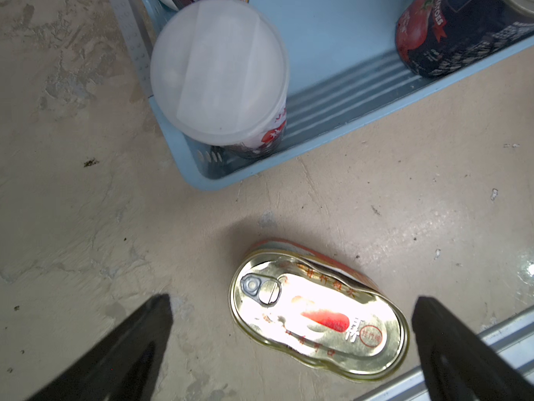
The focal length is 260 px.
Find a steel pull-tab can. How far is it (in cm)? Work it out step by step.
Position in the image: (308, 306)
Edges: (236, 272), (406, 353)
Size in pixels = sqrt((406 - 236)^2 + (353 - 272)^2) = 188 px
True size ≈ 14.6 cm
Depth = focal length * true size / size in pixels = 260 * 14.6 / 188 = 20.2 cm
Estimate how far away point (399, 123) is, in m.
0.251
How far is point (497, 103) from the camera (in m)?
0.259
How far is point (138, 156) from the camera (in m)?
0.235
